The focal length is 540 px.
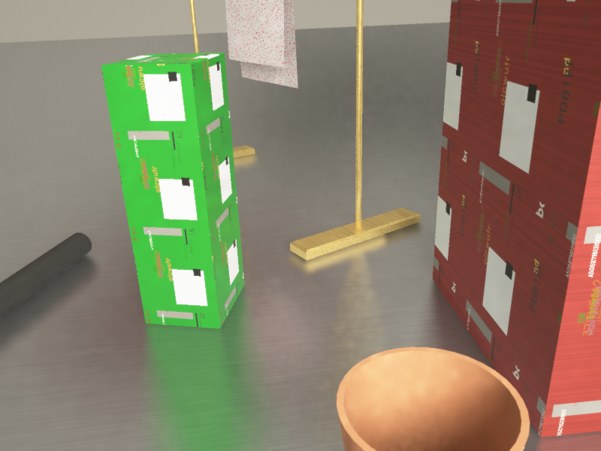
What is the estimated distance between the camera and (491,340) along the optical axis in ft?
1.250

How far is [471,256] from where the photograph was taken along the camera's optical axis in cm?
40.7

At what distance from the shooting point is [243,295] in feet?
1.607

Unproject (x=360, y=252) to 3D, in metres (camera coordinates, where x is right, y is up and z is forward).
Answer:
(0.063, -0.028, 0.562)

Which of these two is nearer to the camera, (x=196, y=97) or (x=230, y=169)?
(x=196, y=97)

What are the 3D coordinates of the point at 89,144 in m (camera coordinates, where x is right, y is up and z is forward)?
(-0.403, 0.155, 1.035)

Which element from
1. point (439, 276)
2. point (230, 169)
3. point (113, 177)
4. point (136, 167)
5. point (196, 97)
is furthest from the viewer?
point (113, 177)

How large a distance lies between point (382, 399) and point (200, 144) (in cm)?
21.6

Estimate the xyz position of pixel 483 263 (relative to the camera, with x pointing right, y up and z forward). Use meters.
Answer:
(0.131, -0.027, 0.386)

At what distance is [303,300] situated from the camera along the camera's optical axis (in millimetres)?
477

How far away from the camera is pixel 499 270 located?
1.181 feet

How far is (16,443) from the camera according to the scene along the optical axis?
1.092ft

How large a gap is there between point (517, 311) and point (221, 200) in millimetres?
231

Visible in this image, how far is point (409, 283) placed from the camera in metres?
0.499

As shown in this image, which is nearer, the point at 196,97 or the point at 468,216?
the point at 196,97

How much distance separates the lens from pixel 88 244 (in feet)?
1.865

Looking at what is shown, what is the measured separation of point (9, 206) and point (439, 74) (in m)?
1.395

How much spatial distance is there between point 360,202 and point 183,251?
22.8 cm

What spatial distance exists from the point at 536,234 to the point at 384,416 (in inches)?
5.40

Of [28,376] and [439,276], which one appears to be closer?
[28,376]

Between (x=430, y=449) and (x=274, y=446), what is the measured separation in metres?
0.099

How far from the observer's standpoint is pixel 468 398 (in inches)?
9.87

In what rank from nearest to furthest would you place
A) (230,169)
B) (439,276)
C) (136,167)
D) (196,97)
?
(196,97)
(136,167)
(230,169)
(439,276)
